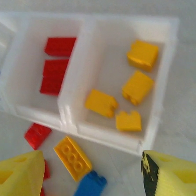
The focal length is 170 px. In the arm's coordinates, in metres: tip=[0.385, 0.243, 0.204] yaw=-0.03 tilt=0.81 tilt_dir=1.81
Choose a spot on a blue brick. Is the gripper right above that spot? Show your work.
Blue brick: at (90, 186)
Going straight down, the gripper lands at: (126, 152)
Gap right in the image ≈ -0.050 m
Gap up in the image ≈ -0.045 m
Image right, in the arm's axes = (cos(yaw), sin(yaw)) = (cos(-0.03), sin(-0.03)) = (1.000, -0.030)
Image up, in the arm's axes = (-sin(yaw), cos(yaw)) = (0.030, 1.000)
Move = gap right * image right + gap up * image up = -0.050 * (1.000, -0.030) + (-0.045) * (0.030, 1.000) = (-0.051, -0.043) m
Goal = tip + move = (0.385, 0.243) + (-0.051, -0.043) = (0.334, 0.200) m
Length of the move = sqrt((-0.051)^2 + (-0.043)^2) = 0.067 m
Lined up (within 0.02 m)? 0.067 >= 0.02, so no
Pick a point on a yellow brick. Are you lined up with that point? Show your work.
Yellow brick: at (73, 158)
Going straight down, the gripper lands at: (126, 152)
Gap right in the image ≈ -0.081 m
Gap up in the image ≈ -0.007 m
Image right, in the arm's axes = (cos(yaw), sin(yaw)) = (cos(-0.03), sin(-0.03)) = (1.000, -0.030)
Image up, in the arm's axes = (-sin(yaw), cos(yaw)) = (0.030, 1.000)
Move = gap right * image right + gap up * image up = -0.081 * (1.000, -0.030) + (-0.007) * (0.030, 1.000) = (-0.081, -0.005) m
Goal = tip + move = (0.385, 0.243) + (-0.081, -0.005) = (0.304, 0.238) m
Length of the move = sqrt((-0.081)^2 + (-0.005)^2) = 0.081 m
Lined up (within 0.02 m)? 0.081 >= 0.02, so no
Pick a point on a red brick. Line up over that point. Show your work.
Red brick: at (37, 135)
Going straight down, the gripper lands at: (126, 152)
Gap right in the image ≈ -0.149 m
Gap up in the image ≈ 0.030 m
Image right, in the arm's axes = (cos(yaw), sin(yaw)) = (cos(-0.03), sin(-0.03)) = (1.000, -0.030)
Image up, in the arm's axes = (-sin(yaw), cos(yaw)) = (0.030, 1.000)
Move = gap right * image right + gap up * image up = -0.149 * (1.000, -0.030) + 0.030 * (0.030, 1.000) = (-0.148, 0.034) m
Goal = tip + move = (0.385, 0.243) + (-0.148, 0.034) = (0.237, 0.277) m
Length of the move = sqrt((-0.148)^2 + 0.034^2) = 0.152 m
Lined up to begin with (within 0.02 m)? 0.152 >= 0.02, so no
